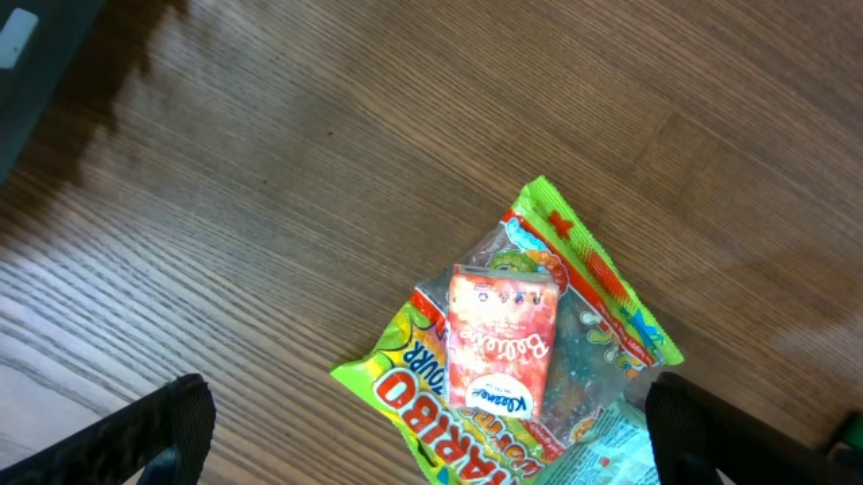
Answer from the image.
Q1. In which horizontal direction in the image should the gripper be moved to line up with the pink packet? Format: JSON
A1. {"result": "right"}

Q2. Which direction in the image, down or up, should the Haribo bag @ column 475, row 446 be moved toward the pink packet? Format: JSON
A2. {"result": "up"}

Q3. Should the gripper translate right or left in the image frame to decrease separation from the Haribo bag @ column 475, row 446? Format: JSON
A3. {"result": "right"}

